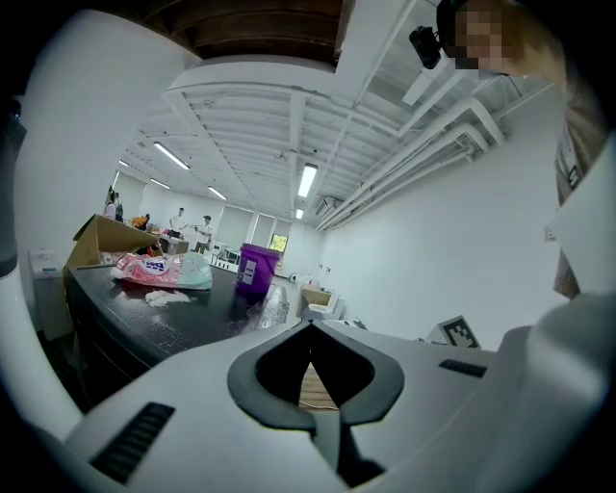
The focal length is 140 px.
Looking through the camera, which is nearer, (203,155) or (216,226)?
(203,155)

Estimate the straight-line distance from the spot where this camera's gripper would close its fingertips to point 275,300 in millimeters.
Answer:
422

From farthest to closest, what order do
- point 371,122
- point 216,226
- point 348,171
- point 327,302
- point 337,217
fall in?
point 216,226 → point 337,217 → point 327,302 → point 348,171 → point 371,122

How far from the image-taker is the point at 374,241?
225.9cm

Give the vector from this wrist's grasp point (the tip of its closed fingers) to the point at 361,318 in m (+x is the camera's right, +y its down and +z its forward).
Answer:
(0.807, 0.982, 1.897)

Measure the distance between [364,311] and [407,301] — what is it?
0.81 metres

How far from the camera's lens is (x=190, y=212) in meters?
3.91

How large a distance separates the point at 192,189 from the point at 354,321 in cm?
560.2

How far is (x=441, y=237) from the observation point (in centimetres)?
109.5

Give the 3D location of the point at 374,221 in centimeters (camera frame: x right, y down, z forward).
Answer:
(119.0, -48.7, 241.0)

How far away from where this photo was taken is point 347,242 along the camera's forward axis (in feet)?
11.01

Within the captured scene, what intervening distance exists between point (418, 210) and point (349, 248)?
5.813 feet

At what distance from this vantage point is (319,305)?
8.831 ft

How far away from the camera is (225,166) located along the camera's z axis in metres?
2.92

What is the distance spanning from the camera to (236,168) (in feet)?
9.98

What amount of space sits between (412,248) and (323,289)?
7.274ft

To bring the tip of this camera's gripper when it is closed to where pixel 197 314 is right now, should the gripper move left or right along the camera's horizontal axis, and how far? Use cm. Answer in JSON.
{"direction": "left", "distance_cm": 23.5}

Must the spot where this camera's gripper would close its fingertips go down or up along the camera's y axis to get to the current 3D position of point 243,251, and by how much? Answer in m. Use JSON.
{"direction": "up", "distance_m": 0.046}

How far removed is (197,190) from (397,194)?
5272 mm

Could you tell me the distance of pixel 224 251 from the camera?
4.24 metres

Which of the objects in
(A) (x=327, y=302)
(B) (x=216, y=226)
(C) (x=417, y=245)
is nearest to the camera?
(C) (x=417, y=245)

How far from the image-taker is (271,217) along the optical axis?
172.12 inches

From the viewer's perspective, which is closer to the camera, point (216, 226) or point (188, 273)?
point (188, 273)

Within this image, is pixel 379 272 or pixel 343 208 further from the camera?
pixel 343 208

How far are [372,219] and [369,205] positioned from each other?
253mm

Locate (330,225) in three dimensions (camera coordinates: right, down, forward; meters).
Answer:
(0.723, -0.737, 4.442)

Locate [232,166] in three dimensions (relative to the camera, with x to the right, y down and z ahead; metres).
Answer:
(-1.768, -1.981, 2.961)
